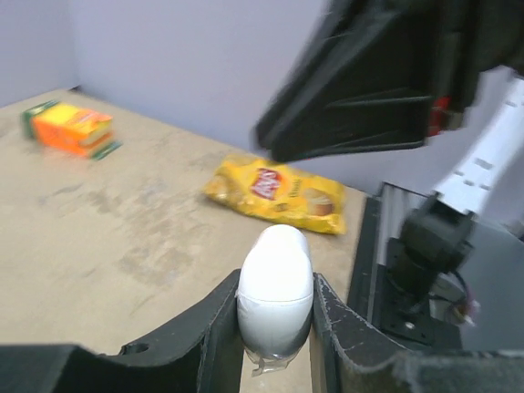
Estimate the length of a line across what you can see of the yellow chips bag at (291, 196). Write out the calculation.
True size ≈ 22.5 cm
Edges: (214, 175), (342, 210)
Size in pixels = √((342 − 214)² + (210 − 175)²) = 133 px
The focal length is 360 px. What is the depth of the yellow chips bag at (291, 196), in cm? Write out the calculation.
Depth = focal length × true size / size in pixels = 360 × 22.5 / 133 = 60.9 cm
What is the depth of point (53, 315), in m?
0.375
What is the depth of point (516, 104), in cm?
42.8
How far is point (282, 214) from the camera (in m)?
0.585
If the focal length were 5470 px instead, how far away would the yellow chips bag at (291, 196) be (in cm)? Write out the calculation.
Depth = focal length × true size / size in pixels = 5470 × 22.5 / 133 = 925.4 cm
